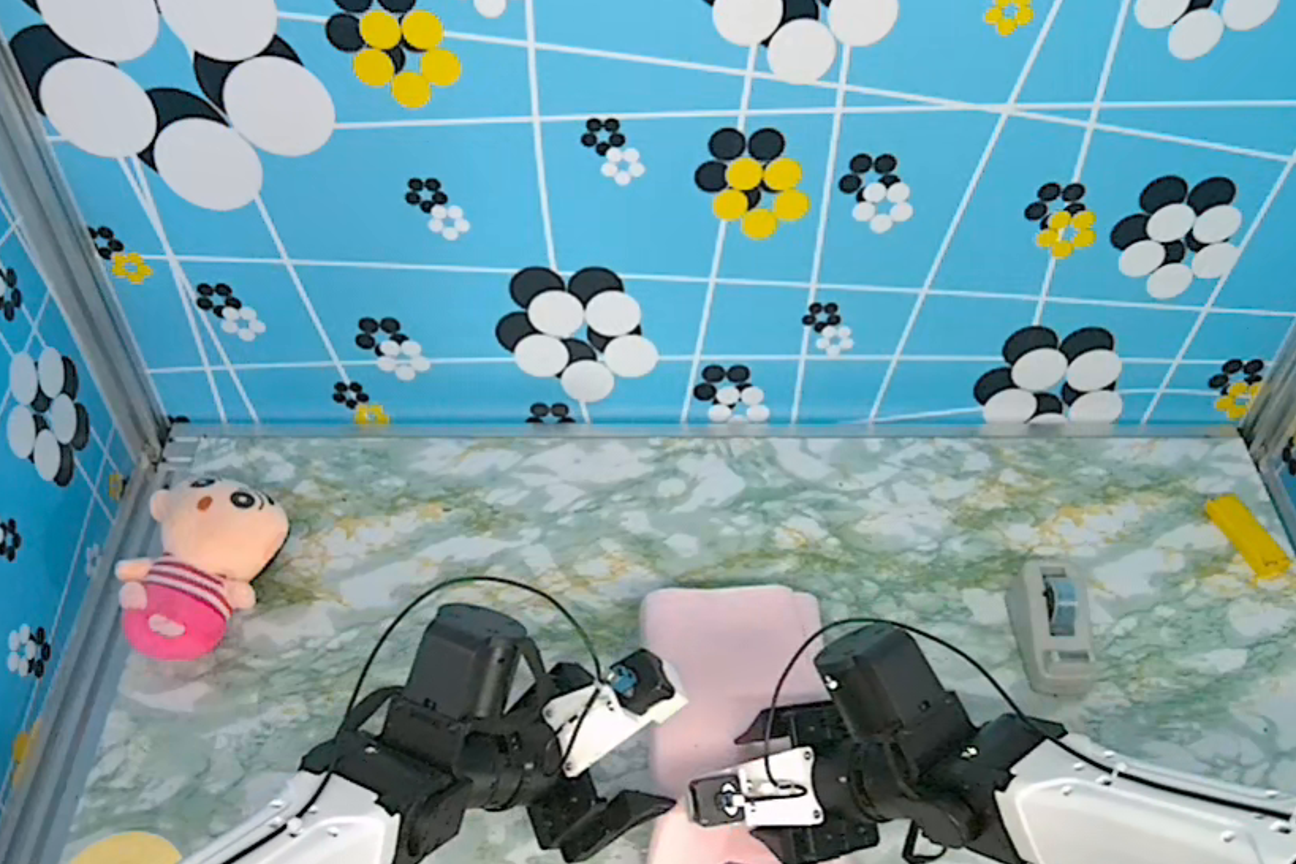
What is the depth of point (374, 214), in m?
1.08
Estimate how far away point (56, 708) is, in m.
1.08
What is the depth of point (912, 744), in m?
0.71
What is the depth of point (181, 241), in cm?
109.1
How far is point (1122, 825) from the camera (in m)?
0.58
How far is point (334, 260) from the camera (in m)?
1.11
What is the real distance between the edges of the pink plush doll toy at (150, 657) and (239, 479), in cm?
17.5
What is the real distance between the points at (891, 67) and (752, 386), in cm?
36.5
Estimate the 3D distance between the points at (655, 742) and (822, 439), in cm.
45.1
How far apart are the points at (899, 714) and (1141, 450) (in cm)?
65.5
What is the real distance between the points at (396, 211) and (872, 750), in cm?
65.2
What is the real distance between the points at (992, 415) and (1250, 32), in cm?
43.6
